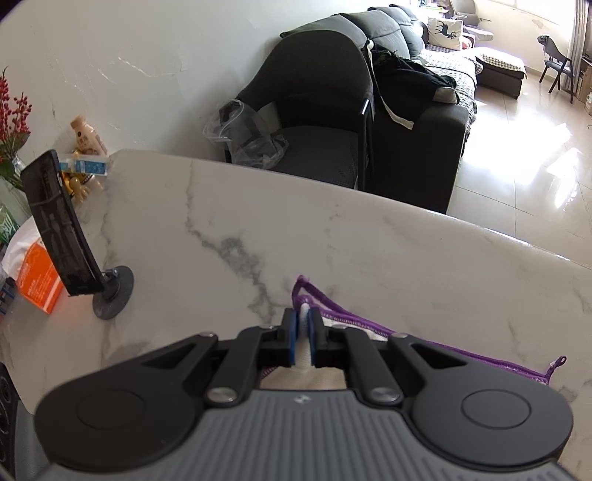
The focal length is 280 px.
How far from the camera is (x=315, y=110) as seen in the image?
964 millimetres

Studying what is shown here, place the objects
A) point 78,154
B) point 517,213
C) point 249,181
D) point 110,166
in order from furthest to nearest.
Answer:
point 517,213 → point 110,166 → point 78,154 → point 249,181

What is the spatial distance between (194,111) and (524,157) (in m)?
2.016

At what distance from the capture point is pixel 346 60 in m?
0.746

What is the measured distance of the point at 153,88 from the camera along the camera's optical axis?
25.27 inches

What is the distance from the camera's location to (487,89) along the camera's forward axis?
81.18 inches

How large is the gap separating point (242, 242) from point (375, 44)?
1.060 meters

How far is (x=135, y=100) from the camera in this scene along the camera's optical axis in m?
0.611

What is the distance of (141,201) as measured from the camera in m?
0.419

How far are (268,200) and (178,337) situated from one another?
204 millimetres

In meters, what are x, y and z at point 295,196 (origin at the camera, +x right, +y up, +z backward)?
(-0.012, 0.065, -0.351)

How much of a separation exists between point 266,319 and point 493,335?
0.217 meters

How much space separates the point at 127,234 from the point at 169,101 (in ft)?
1.887

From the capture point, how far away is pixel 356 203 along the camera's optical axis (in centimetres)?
32.6

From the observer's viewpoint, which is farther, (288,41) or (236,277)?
(288,41)

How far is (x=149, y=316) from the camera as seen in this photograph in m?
0.278

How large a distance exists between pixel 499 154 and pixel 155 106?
6.404 feet

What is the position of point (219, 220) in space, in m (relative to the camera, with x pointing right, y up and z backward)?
(-0.113, 0.036, -0.350)

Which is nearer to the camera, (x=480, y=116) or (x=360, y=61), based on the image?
(x=360, y=61)

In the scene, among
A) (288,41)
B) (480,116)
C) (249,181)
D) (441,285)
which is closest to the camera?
(441,285)

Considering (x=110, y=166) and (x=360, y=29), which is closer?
(x=110, y=166)

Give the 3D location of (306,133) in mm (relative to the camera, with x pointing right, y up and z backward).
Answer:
(7, 451, -1027)

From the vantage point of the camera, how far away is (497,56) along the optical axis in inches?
70.87
